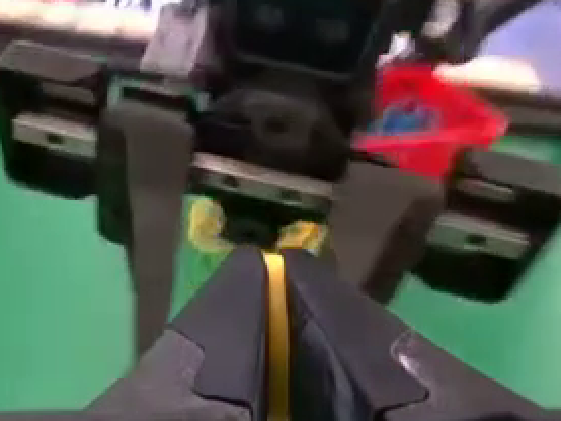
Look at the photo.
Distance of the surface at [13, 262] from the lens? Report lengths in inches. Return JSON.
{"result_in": 15.9}

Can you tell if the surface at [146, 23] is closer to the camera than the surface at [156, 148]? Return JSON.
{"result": false}

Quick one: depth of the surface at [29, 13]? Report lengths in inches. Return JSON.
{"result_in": 26.6}

